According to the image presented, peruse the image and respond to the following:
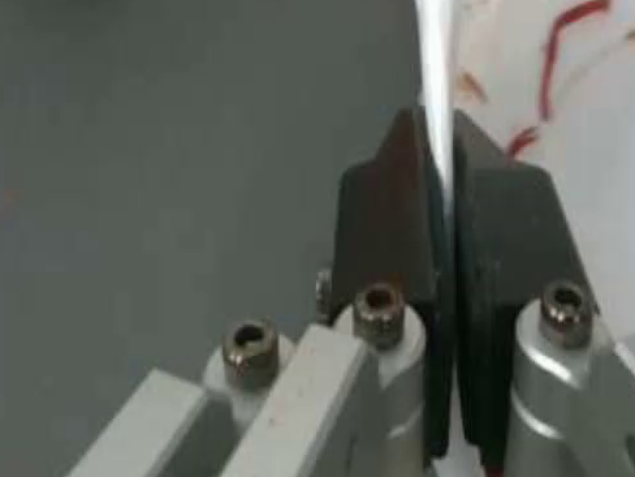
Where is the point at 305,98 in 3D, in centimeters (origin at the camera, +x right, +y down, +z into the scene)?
(-0.5, -4.4, 26.0)

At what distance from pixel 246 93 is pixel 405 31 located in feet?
0.228

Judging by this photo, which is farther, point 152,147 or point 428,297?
point 152,147

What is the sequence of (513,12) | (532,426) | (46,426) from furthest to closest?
(46,426) → (513,12) → (532,426)

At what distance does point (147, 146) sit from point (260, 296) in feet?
0.224

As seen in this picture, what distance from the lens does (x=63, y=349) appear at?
0.241 metres

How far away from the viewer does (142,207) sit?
9.98 inches

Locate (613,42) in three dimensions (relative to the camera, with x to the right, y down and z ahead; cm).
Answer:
(9.2, -4.5, 18.5)

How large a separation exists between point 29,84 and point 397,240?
223mm

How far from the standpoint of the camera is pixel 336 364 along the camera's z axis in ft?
0.263

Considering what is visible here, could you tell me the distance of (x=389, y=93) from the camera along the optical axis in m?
0.256

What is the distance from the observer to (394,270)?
0.325ft

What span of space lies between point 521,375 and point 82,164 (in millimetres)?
215

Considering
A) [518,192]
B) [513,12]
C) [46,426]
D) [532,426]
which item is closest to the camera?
[532,426]

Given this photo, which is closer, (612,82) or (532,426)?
(532,426)

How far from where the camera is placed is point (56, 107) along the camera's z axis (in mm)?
270

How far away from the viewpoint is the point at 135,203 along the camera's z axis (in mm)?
255

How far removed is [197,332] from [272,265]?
0.106 feet

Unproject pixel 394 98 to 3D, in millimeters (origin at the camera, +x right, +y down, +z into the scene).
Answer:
(32, -43, 255)

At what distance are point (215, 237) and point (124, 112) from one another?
2.33 inches

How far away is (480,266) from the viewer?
0.097 metres

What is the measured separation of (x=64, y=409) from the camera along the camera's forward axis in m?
0.235

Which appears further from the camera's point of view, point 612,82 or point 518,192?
point 612,82
